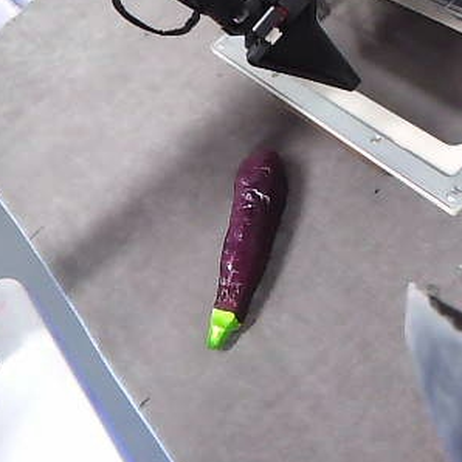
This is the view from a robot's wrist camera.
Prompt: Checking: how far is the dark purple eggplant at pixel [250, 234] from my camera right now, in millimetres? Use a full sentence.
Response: Measured from the camera, the dark purple eggplant at pixel [250, 234] is 548 millimetres away.

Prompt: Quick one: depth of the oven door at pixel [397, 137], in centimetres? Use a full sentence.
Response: The depth of the oven door at pixel [397, 137] is 52.3 centimetres.

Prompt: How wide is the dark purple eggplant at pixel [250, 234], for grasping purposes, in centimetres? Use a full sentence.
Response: The dark purple eggplant at pixel [250, 234] is approximately 4.0 centimetres in width.

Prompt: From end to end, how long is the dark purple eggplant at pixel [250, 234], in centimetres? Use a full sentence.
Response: The overall length of the dark purple eggplant at pixel [250, 234] works out to 16.1 centimetres.

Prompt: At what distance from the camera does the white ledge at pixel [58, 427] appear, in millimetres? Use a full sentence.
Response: The range from the camera to the white ledge at pixel [58, 427] is 565 millimetres.

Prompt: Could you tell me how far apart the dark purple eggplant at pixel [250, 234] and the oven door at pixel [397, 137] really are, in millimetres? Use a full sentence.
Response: The estimated distance from the oven door at pixel [397, 137] to the dark purple eggplant at pixel [250, 234] is 134 millimetres.

